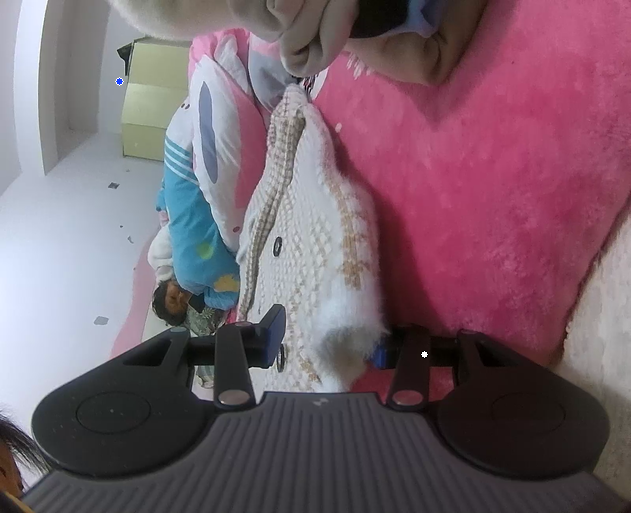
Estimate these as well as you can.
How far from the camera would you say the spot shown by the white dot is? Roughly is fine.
0.08 m

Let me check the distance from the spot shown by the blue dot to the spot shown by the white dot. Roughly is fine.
3.33 m

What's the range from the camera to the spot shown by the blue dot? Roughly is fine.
2.07 m

